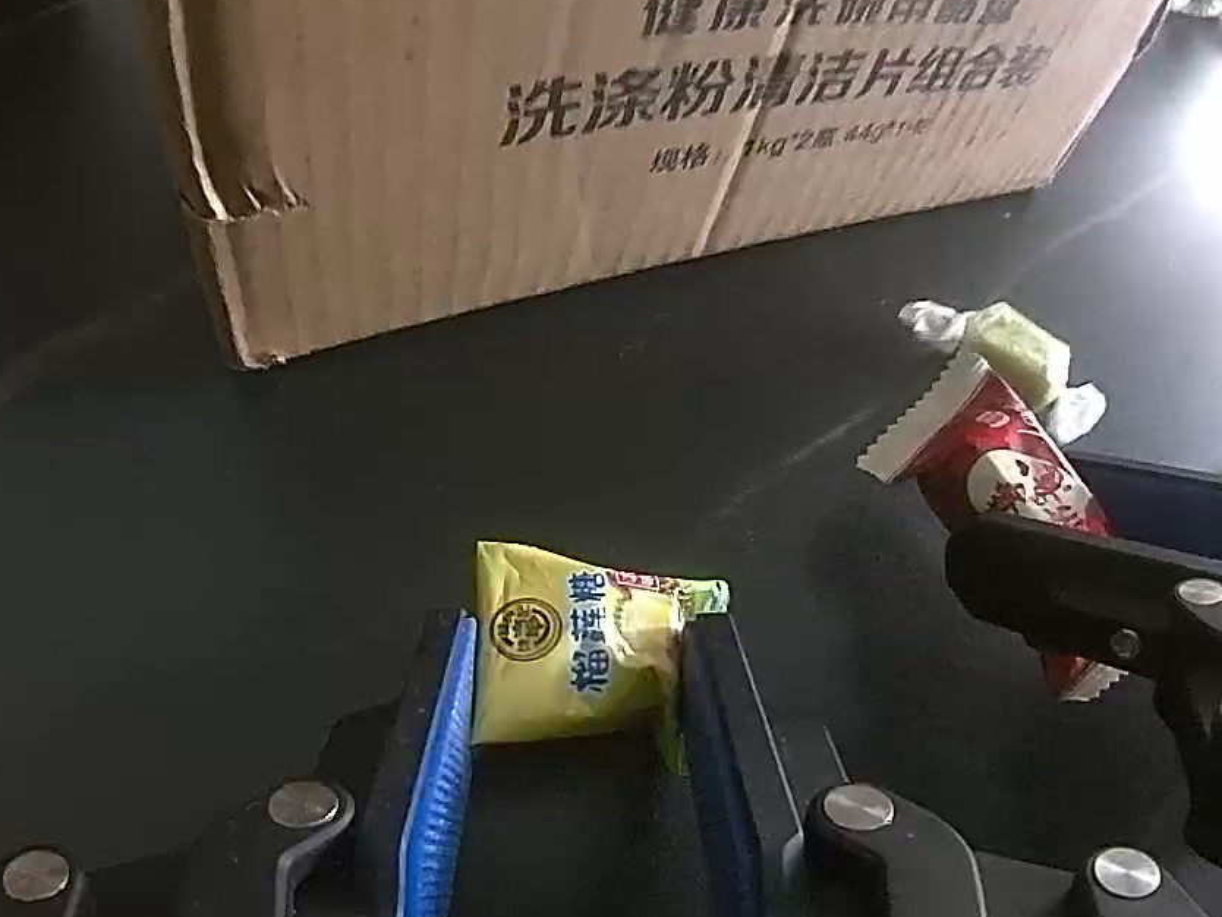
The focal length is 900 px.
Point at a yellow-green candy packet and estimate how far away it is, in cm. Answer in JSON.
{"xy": [576, 655], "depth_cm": 11.7}
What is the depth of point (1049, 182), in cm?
24.6
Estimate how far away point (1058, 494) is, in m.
0.138
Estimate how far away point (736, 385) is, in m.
0.183
